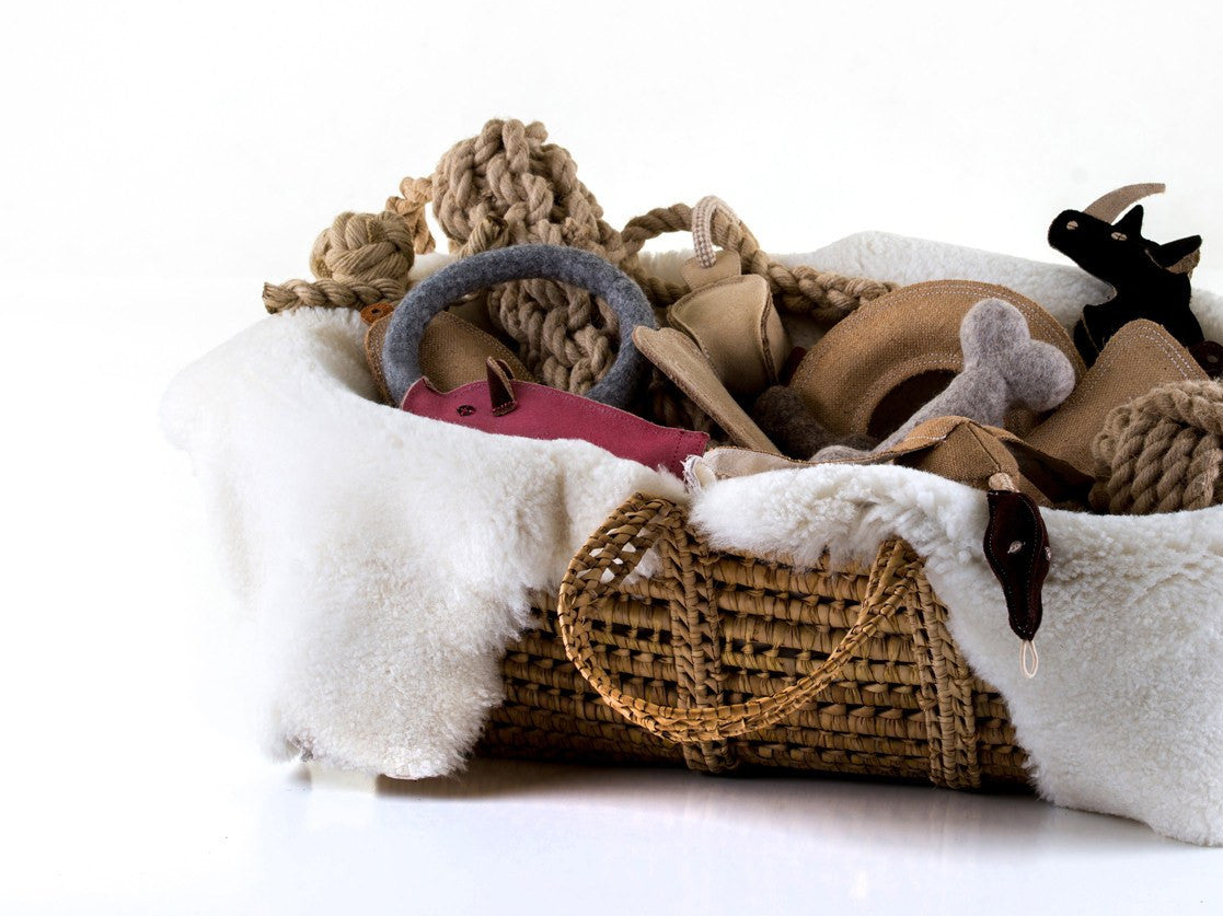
- Which is the far one, the grey felt ring toy at pixel (x=521, y=269) or the braided rope handle loop at pixel (x=700, y=721)?
- The grey felt ring toy
- how long the grey felt ring toy at pixel (x=521, y=269) in real life
- 0.19 metres
- what is distance of the woven raffia basket to the camera
- 1.54 metres
